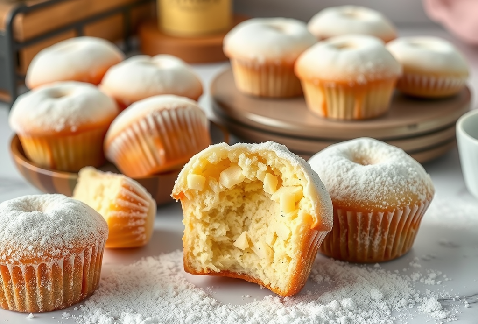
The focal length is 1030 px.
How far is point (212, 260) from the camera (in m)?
0.53
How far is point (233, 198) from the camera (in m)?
0.53
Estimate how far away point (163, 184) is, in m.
0.59
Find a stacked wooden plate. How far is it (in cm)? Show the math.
Location: (321, 132)
Endpoints: (214, 113), (453, 128)
Apparent size = √((453 - 214)² + (128 - 113)²) = 239 px
True size ≈ 15.1 cm
Depth = focal length · true size / apparent size = 1030 · 15.1 / 239 = 65.1 cm
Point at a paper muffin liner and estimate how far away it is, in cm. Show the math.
Location: (372, 234)
Endpoints: (319, 248), (419, 223)
Apparent size = √((419 - 319)² + (248 - 223)²) = 103 px
True size ≈ 5.4 cm
Depth = focal length · true size / apparent size = 1030 · 5.4 / 103 = 54.0 cm
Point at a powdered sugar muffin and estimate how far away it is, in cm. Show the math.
Location: (253, 215)
Endpoints: (183, 169), (315, 255)
Apparent size = √((315 - 183)² + (255 - 169)²) = 158 px
True size ≈ 7.9 cm
Depth = focal length · true size / apparent size = 1030 · 7.9 / 158 = 51.5 cm
